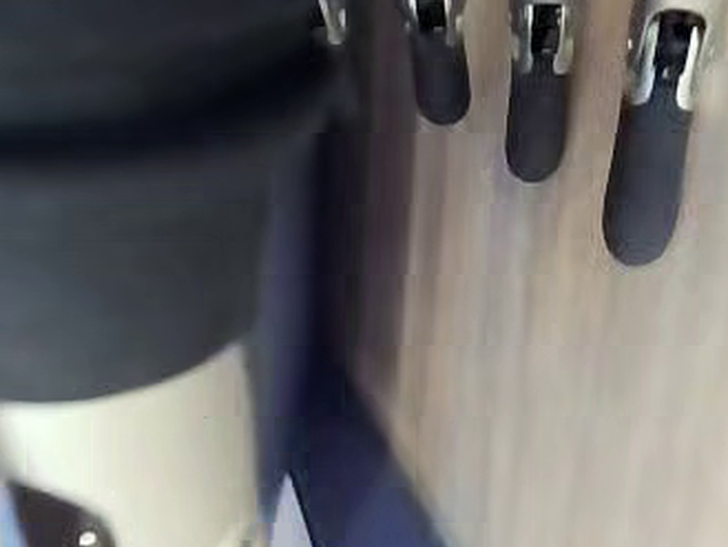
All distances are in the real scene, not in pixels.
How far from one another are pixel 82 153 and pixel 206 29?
0.013 metres

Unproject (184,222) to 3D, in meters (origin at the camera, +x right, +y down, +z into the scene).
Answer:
(-0.014, -0.004, 0.057)

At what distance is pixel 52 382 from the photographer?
0.066 metres

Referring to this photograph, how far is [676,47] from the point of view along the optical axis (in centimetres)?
9.8

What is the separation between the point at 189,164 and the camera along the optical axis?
5.2 cm

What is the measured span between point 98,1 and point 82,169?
1.2cm

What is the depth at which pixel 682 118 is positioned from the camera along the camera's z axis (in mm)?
98

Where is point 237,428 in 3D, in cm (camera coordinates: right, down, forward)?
(-1.3, 1.7, 7.5)

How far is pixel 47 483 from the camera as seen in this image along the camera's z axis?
6.6 centimetres

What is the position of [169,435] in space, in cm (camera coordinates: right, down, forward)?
(-1.9, 1.6, 7.0)

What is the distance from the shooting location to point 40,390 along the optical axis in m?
0.066

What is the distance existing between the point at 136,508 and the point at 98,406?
1.2 cm

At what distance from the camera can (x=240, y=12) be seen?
4.7cm

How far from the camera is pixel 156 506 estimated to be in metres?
0.072

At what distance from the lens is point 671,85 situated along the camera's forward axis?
4.08 inches
